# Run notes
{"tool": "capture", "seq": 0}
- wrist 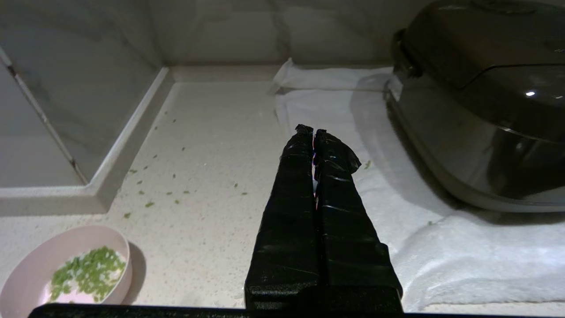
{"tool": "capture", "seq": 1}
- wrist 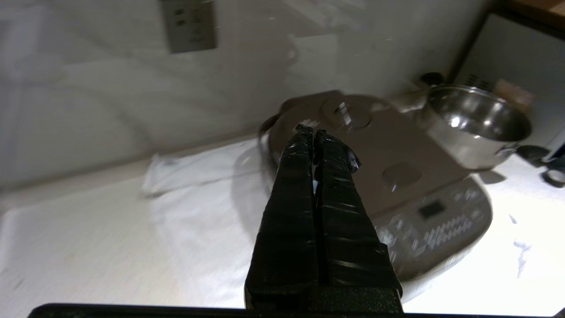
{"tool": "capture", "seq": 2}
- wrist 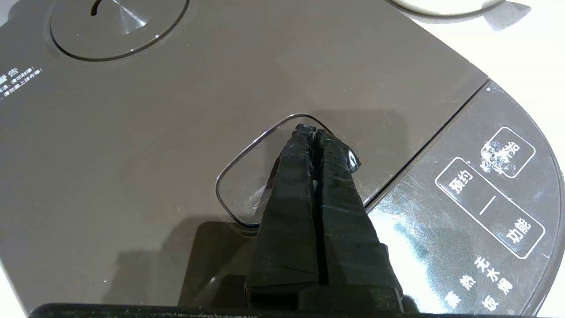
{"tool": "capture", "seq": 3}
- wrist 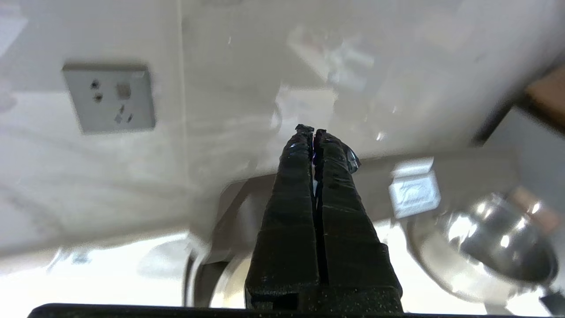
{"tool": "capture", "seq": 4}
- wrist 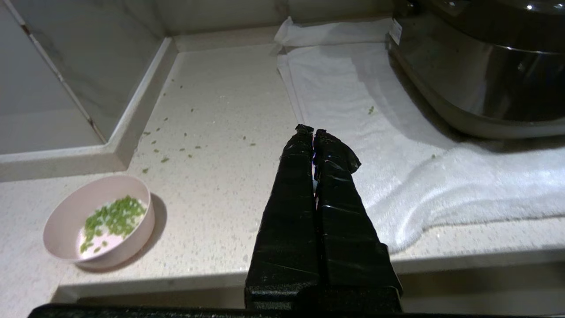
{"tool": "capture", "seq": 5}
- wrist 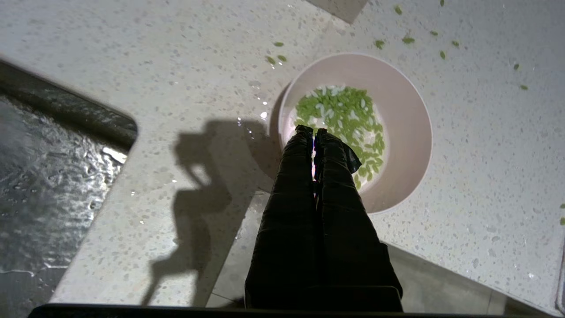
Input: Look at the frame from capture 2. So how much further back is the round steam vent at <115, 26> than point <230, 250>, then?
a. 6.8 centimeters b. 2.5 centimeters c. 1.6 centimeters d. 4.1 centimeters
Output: d
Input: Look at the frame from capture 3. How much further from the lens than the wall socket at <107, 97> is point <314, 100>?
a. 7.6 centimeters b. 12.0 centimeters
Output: b
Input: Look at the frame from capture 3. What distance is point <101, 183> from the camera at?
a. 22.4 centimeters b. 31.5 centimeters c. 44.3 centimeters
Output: c
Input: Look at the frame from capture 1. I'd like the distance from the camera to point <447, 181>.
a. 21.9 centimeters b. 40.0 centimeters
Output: b
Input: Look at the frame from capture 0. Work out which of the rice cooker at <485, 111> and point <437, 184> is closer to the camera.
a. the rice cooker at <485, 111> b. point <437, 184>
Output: a
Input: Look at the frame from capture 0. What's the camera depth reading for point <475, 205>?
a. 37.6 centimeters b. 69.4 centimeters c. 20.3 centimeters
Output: a
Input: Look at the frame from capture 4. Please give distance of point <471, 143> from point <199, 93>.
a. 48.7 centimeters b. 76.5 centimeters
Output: a
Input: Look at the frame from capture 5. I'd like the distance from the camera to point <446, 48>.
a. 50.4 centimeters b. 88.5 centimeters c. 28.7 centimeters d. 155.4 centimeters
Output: c
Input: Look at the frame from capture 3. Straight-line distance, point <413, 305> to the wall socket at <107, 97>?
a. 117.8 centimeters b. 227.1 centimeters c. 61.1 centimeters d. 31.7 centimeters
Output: c
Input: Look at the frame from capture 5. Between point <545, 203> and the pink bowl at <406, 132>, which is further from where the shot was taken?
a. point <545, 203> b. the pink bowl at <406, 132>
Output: a
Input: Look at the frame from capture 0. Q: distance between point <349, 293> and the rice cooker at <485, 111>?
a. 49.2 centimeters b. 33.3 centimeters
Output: b
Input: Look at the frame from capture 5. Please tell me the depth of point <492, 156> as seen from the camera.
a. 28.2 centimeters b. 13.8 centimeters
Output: a
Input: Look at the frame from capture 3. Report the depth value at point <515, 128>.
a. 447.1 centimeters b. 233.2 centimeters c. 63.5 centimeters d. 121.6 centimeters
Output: c
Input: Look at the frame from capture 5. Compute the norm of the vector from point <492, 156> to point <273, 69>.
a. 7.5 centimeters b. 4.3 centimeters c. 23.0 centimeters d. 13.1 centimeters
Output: c
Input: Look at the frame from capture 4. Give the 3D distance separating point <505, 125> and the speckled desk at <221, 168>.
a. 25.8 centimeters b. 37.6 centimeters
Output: b
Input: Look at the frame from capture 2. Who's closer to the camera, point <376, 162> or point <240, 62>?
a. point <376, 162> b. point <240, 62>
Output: a
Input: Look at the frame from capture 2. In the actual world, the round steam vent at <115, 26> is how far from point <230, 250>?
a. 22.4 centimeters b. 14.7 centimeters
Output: b
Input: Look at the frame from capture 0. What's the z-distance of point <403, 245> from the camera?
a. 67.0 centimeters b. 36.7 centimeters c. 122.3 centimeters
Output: b
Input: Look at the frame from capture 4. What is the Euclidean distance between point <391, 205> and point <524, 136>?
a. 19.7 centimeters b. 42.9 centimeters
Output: a
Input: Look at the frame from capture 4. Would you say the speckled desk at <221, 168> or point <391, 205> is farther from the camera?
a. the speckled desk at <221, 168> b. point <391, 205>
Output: a
